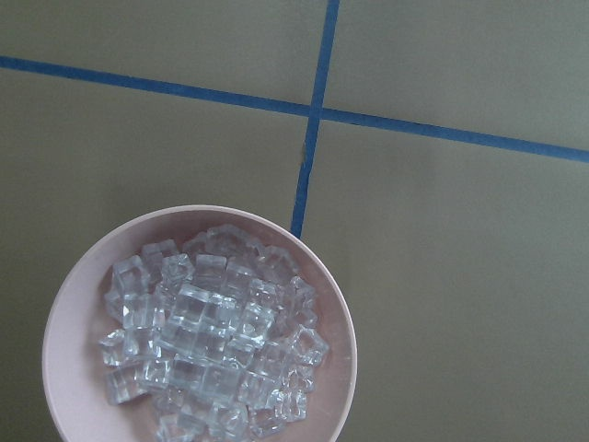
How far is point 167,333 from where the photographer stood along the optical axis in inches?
12.11

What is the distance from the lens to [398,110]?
37.3cm

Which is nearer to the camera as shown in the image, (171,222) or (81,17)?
(171,222)

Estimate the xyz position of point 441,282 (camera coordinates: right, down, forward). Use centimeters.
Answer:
(12.7, 5.5, 37.2)

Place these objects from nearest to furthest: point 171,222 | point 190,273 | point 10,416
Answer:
point 171,222, point 190,273, point 10,416

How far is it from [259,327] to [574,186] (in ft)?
0.987

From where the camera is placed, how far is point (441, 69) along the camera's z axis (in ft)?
1.227

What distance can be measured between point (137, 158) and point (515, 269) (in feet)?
1.130

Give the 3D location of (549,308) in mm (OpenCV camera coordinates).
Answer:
(224, 79, 373)

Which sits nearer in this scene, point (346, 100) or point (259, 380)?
point (259, 380)

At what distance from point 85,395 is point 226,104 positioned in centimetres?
25.2

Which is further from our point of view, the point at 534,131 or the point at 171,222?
the point at 534,131

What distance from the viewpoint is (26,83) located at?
0.369 meters

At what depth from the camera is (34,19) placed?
0.370m

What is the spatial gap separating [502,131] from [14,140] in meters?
0.426

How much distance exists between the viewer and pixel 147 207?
369 millimetres

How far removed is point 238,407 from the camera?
0.316 metres

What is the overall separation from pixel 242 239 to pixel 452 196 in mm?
188

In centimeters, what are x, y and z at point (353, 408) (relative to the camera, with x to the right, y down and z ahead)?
(5.1, 16.4, 36.9)

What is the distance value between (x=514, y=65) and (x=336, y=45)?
0.521 feet

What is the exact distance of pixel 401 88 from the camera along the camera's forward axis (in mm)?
373

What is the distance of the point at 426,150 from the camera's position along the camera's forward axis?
0.373 metres

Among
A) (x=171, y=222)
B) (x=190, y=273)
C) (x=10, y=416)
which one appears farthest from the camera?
(x=10, y=416)
